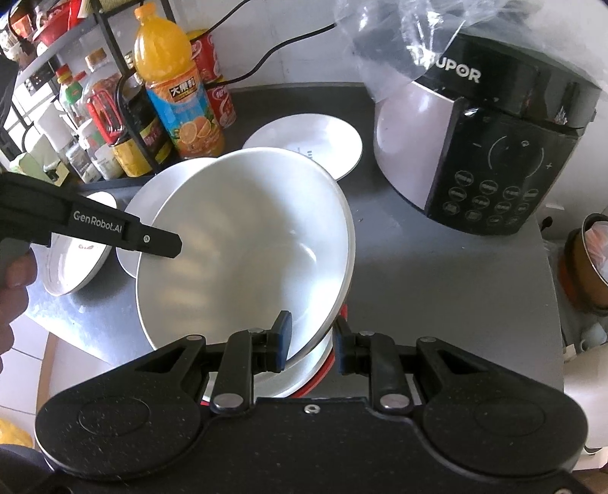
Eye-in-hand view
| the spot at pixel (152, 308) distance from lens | 0.157 metres |
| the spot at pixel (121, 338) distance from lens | 0.307 metres |
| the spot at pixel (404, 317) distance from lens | 0.289 metres |
